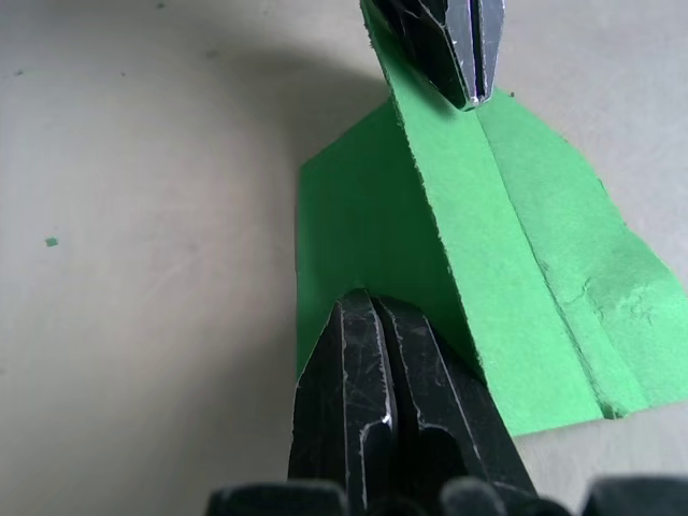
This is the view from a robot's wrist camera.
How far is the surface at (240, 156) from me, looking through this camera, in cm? It's roughly 12.7 cm from the lens.
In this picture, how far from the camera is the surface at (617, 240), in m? I'd estimate 0.116 m.
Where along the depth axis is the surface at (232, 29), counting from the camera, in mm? 152 mm or so.
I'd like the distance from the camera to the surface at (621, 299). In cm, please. Looks like 10.5 cm.
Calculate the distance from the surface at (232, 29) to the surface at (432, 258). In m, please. 0.120 m or so.
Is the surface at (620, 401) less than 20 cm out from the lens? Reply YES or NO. YES.
